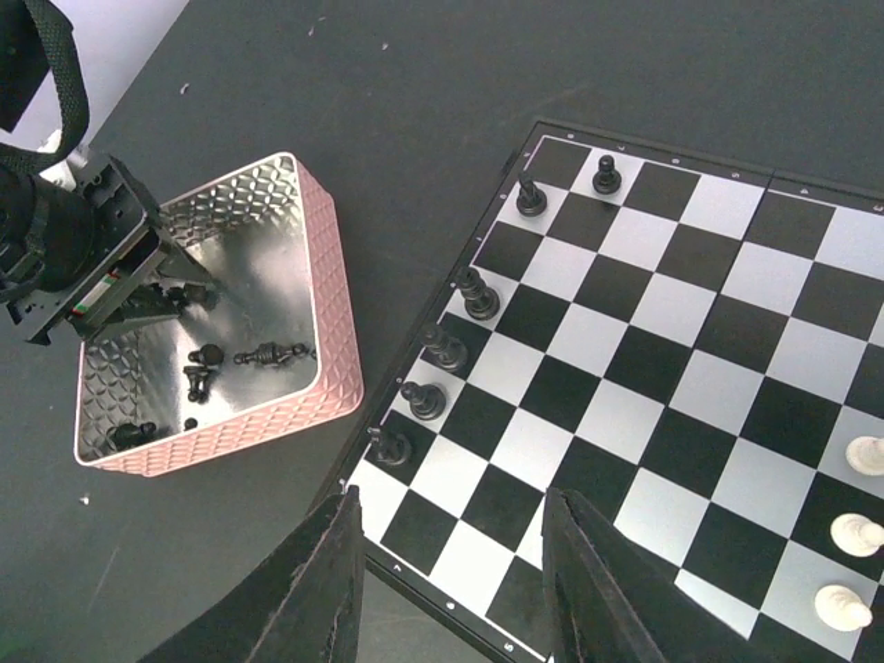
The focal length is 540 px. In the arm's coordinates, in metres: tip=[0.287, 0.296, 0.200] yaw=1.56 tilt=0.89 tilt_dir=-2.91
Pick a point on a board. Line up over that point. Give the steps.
Board: pixel (677, 365)
Where the gripper would land: (560, 548)
Error right in the picture ≈ 0.063 m
Error up in the picture ≈ 0.082 m
Picture right, in the arm's axes = (cos(yaw), sin(yaw)) = (cos(1.56), sin(1.56)) = (0.011, 1.000)
Picture up, in the arm's axes = (-sin(yaw), cos(yaw)) = (-1.000, 0.011)
Move = error right * picture right + error up * picture up = 0.063 * (0.011, 1.000) + 0.082 * (-1.000, 0.011) = (-0.081, 0.064) m
New position = tip + move = (0.287, 0.296) + (-0.081, 0.064) = (0.206, 0.360) m
Distance to move = sqrt((-0.081)^2 + 0.064^2) = 0.103 m
Lined up before moving (within 0.02 m)? 0.103 >= 0.02, so no
